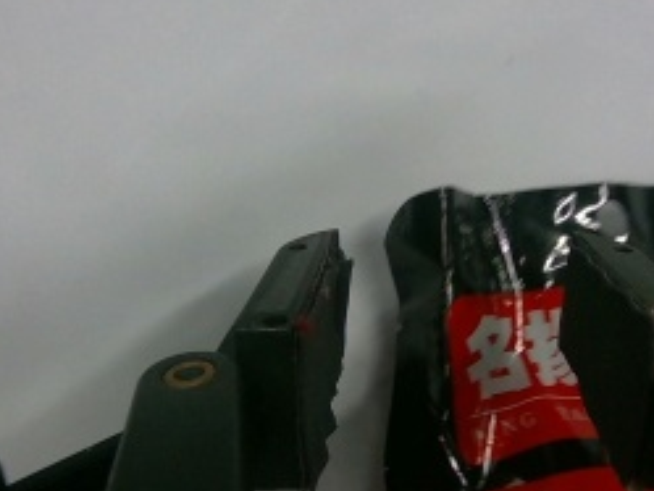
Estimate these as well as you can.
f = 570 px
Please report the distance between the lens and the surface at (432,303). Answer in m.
Around 0.106 meters.

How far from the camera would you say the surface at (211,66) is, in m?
0.154 meters.

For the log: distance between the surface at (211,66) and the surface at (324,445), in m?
Just about 0.107 meters.

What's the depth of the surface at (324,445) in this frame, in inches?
Roughly 3.3 inches from the viewpoint.

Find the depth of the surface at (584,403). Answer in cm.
Depth: 9.7 centimeters.

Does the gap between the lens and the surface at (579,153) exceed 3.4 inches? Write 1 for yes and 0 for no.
1

